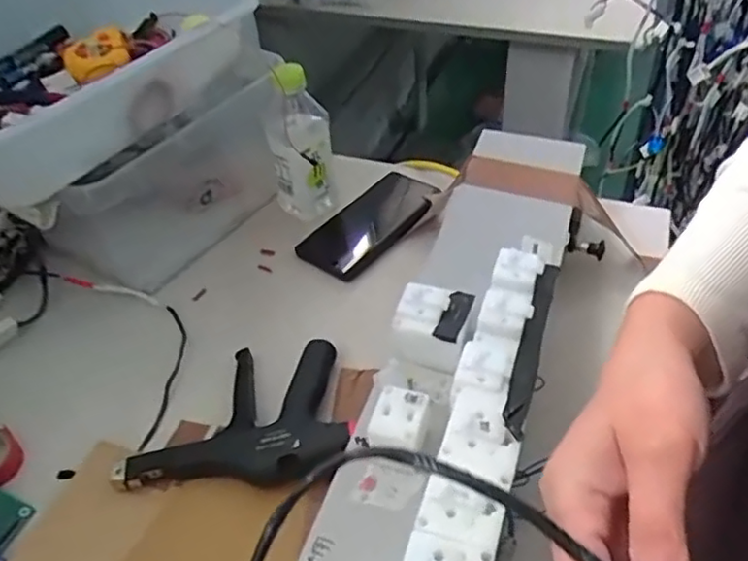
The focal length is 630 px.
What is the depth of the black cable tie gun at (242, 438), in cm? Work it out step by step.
Opposite edges: (116, 471), (348, 440)
Real size: about 18.7 cm
Apparent size = sqrt((348 - 116)^2 + (471 - 440)^2) = 234 px
Depth = focal length * real size / apparent size = 630 * 18.7 / 234 = 50.3 cm
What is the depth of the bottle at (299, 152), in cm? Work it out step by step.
Opposite edges: (292, 61), (304, 221)
Real size: about 16.5 cm
Apparent size = sqrt((304 - 292)^2 + (221 - 61)^2) = 160 px
Depth = focal length * real size / apparent size = 630 * 16.5 / 160 = 65.0 cm
